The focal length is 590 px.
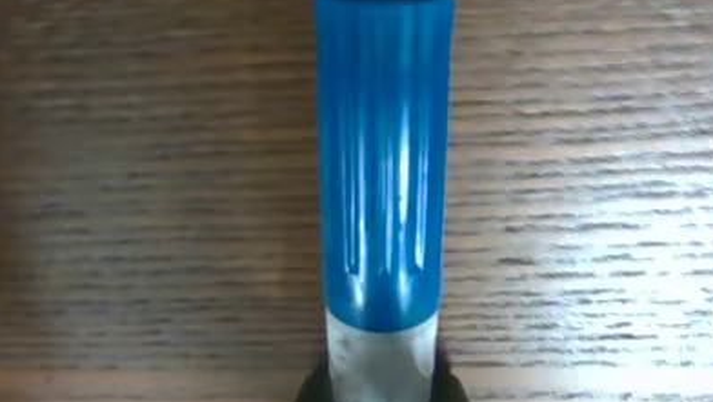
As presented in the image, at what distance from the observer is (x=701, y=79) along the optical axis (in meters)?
0.071

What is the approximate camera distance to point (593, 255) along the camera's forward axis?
8.4 centimetres

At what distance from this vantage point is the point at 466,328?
92mm

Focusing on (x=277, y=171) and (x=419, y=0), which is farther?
(x=277, y=171)

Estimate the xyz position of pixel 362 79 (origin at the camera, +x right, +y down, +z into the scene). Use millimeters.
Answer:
(1, -12, 60)

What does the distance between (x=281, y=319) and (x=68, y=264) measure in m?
0.032

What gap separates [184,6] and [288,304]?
0.045m

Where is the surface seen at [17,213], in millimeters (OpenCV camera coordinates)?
(-47, 2, 83)

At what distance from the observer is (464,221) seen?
0.269ft

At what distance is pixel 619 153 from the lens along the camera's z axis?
76mm

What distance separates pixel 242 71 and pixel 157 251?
0.030 meters

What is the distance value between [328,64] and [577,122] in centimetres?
3.4

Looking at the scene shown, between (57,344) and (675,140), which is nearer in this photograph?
(675,140)

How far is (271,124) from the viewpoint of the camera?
2.98 inches

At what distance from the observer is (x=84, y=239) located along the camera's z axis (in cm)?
8.5

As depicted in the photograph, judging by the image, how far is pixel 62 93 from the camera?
0.075m

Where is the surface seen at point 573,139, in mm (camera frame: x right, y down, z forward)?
(29, -8, 76)

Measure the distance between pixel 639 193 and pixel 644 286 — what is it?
0.016 m

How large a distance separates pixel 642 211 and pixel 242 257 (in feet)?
0.187

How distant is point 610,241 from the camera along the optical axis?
0.083 meters

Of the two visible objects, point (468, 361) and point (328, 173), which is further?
point (468, 361)
